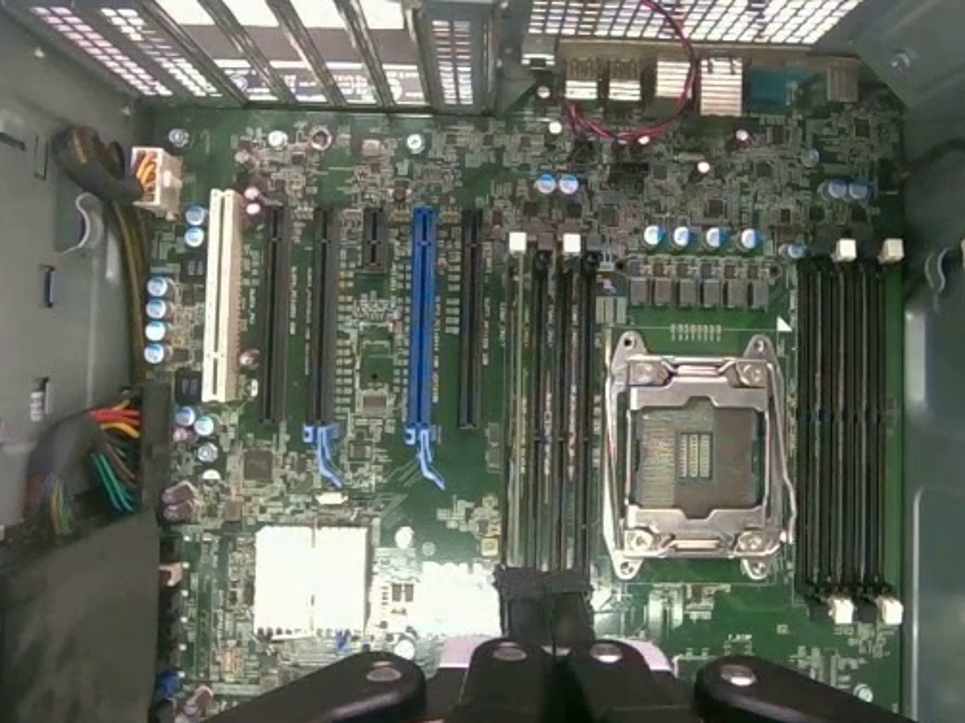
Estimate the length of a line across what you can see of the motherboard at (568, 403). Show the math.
Physical span ≈ 30.7 cm
Endpoints: (177, 412), (900, 396)
Span in pixels = √((900 - 177)² + (412 - 396)²) = 723 px
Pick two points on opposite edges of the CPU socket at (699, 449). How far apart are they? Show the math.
Physical span ≈ 8.4 cm
Endpoints: (699, 356), (699, 556)
Span in pixels = 556 - 356 = 200 px
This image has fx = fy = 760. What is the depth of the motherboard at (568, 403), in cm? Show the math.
Depth = focal length · physical span / span in pixels = 760 · 30.7 / 723 = 32.3 cm
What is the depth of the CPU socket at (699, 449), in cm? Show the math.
Depth = focal length · physical span / span in pixels = 760 · 8.4 / 200 = 31.9 cm
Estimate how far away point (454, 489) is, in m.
0.32
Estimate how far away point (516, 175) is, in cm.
32.7
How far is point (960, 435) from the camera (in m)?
0.29
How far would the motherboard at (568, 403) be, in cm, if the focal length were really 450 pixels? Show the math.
Depth = focal length · physical span / span in pixels = 450 · 30.7 / 723 = 19.1 cm
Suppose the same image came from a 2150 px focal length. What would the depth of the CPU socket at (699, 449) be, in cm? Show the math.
Depth = focal length · physical span / span in pixels = 2150 · 8.4 / 200 = 90.3 cm
